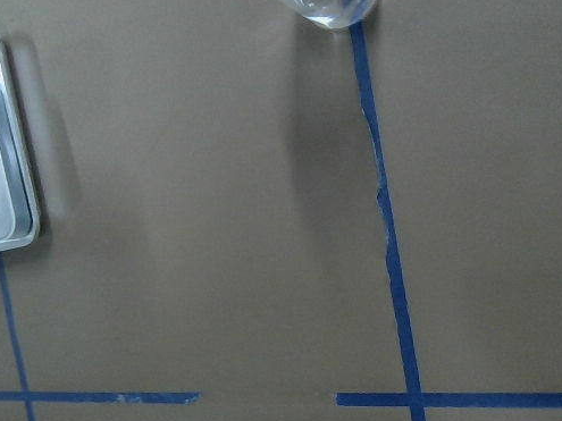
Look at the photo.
Of the two, point [103, 276] and point [341, 407], which is closest to the camera?
=> Point [341, 407], I think.
Of the two, point [232, 251] and point [407, 304], which is closest to the camera?
=> Point [407, 304], I think.
Of the two, point [245, 114] and point [508, 285], which is closest to the camera?
=> Point [508, 285], I think.
Distance between point [232, 251] and point [508, 285] please
=> They're about 198 mm apart.
What's the depth to point [263, 178]?
=> It's about 390 mm away.
How much distance lies between point [103, 276] and point [245, 114], point to point?
=> Roughly 197 mm in a straight line.
Estimate the real-world distance between point [407, 304] and point [263, 178].
=> approx 136 mm
